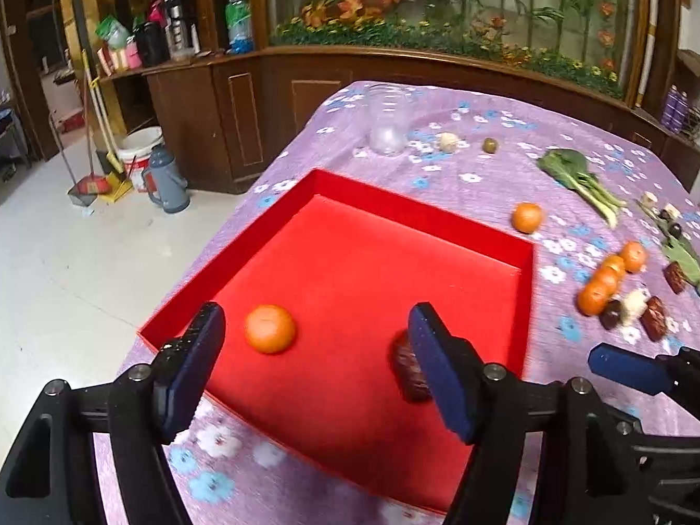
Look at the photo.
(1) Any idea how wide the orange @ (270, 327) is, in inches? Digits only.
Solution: 1.3
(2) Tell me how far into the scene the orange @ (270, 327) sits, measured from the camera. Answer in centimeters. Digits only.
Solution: 19.7
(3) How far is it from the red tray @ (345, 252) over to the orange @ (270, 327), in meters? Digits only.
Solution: 0.114
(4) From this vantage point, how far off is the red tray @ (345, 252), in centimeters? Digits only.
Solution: 28.9
